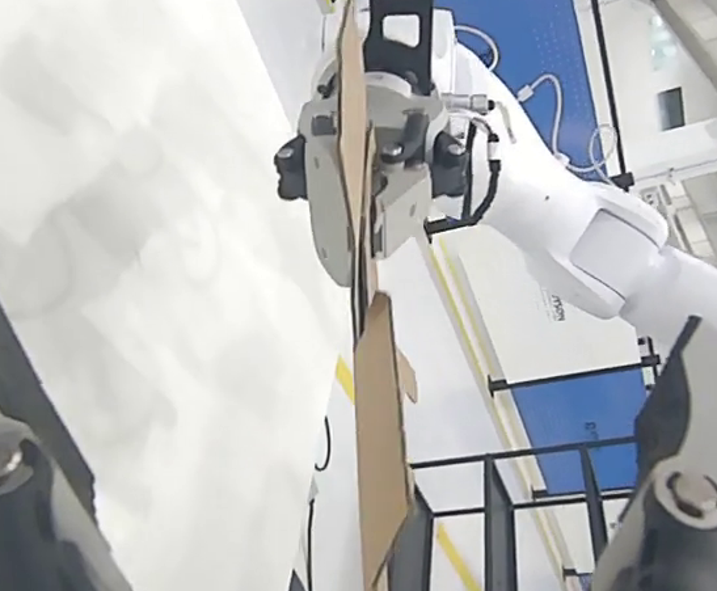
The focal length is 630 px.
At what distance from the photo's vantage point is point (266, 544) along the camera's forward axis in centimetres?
51.1

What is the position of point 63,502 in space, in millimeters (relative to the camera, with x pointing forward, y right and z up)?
(75, -36, -25)

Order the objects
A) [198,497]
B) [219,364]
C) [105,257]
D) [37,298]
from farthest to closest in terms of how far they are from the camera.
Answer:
[219,364] → [198,497] → [105,257] → [37,298]

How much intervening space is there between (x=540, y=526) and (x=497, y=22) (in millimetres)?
3051

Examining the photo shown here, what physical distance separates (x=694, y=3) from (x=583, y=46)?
4372mm

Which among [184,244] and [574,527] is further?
[574,527]

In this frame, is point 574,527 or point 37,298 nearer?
point 37,298

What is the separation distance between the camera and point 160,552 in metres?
0.391

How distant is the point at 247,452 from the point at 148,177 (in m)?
0.229

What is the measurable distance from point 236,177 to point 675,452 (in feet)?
1.715

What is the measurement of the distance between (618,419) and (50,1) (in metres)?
4.212

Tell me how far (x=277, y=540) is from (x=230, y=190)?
0.305m

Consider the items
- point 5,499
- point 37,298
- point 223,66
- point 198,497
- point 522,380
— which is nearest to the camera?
point 5,499

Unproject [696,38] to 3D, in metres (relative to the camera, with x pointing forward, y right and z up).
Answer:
(5.994, 3.298, 2.504)

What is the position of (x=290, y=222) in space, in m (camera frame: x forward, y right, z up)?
(0.672, -0.073, 0.078)

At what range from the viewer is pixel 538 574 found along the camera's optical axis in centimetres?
386.0

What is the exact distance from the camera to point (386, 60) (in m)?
0.337

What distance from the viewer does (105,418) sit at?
0.368 metres

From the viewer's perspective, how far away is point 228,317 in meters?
0.519

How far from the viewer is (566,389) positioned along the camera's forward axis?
4028 mm

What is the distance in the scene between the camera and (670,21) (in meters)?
6.140

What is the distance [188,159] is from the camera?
1.648 ft

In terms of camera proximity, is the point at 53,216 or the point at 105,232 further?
the point at 105,232
